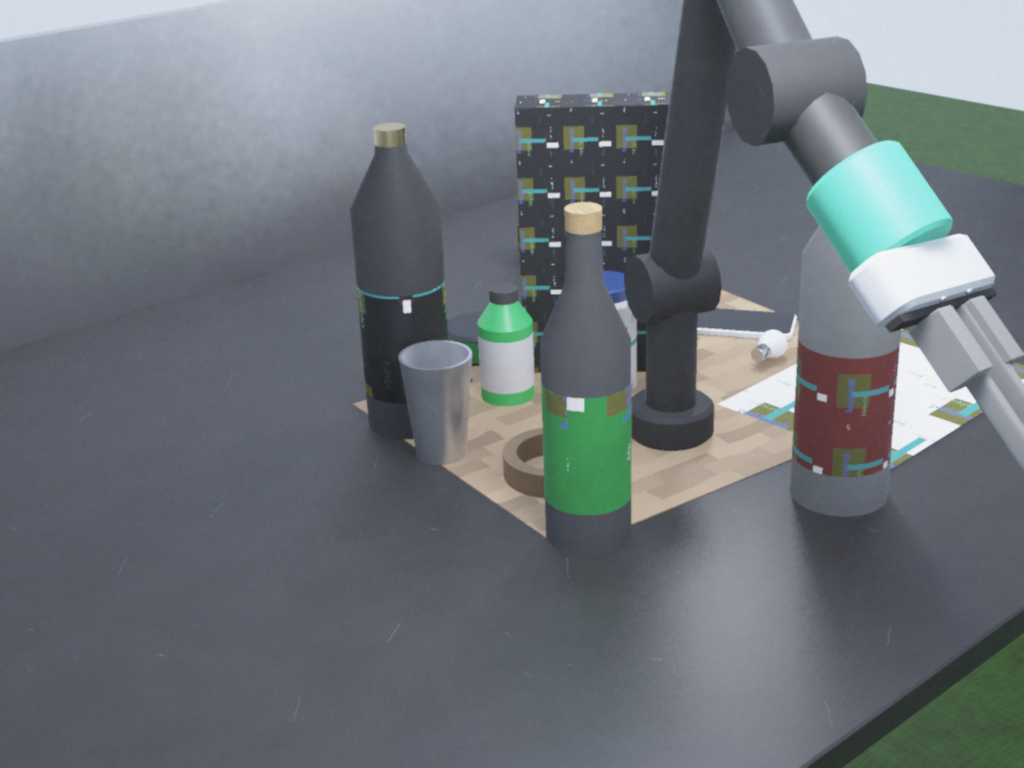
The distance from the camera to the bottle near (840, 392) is 1.2 metres.
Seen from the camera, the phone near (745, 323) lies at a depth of 1.7 metres.
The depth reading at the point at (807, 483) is 1.3 metres.
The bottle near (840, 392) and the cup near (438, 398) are 0.4 metres apart.
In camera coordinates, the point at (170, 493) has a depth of 1.4 metres.
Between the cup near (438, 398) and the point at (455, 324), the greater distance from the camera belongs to the point at (455, 324).
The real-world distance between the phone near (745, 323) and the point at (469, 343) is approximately 0.3 metres.
